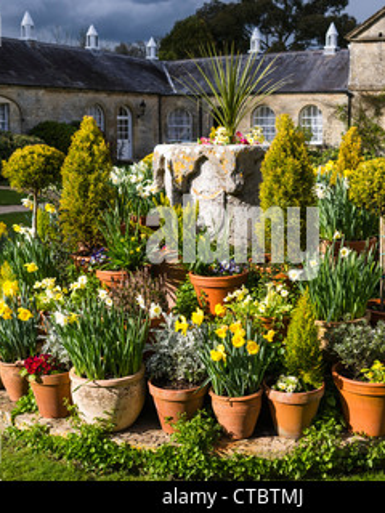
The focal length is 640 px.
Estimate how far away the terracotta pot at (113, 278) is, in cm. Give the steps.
Endpoints: (95, 274), (128, 275)
Physical span ~ 28.5 cm
Span in pixels = sqrt((128 - 95)**2 + (275 - 274)**2) = 33 px
Depth = focal length * physical span / span in pixels = 640 * 28.5 / 33 = 552.7 cm
